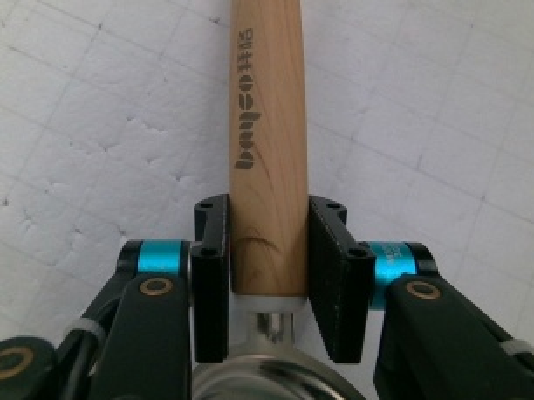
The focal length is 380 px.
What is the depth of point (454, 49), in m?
0.13
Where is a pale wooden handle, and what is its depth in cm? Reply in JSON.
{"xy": [267, 154], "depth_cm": 8.6}
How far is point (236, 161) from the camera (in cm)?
8.8
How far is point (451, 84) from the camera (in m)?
0.13
